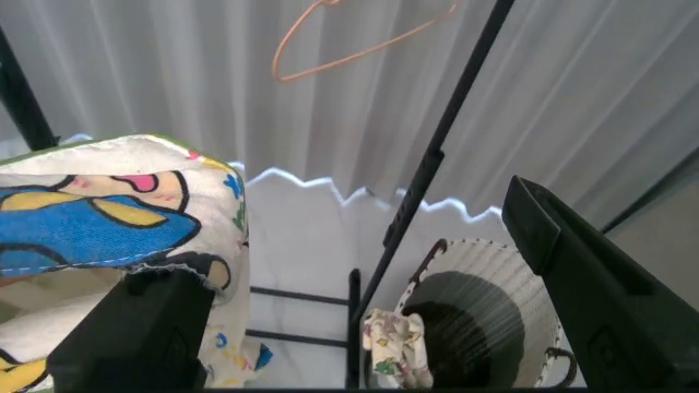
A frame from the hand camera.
distance camera the point at x=270, y=64
[1] 44.2 inches
[2] 26.7 inches
[3] 16.1 inches
[4] 9.7 inches
Answer:
[1] 44.2 inches
What is the distance between the camera and the point at x=296, y=128?
[1] 80.7 inches
[2] 50.9 inches
Answer:
[2] 50.9 inches
depth of the point at x=612, y=107
[1] 47.0 inches
[2] 23.6 inches
Answer:
[1] 47.0 inches
How much distance separates the camera from the point at x=644, y=222?
[1] 31.5 inches
[2] 50.0 inches
Answer:
[2] 50.0 inches
Find the depth of the point at x=343, y=248.
[1] 372.4 inches
[2] 194.0 inches
[3] 101.1 inches
[4] 52.7 inches
Answer:
[4] 52.7 inches
What depth would a depth sensor at the camera report for the point at x=471, y=100?
[1] 26.8 inches
[2] 46.3 inches
Answer:
[2] 46.3 inches
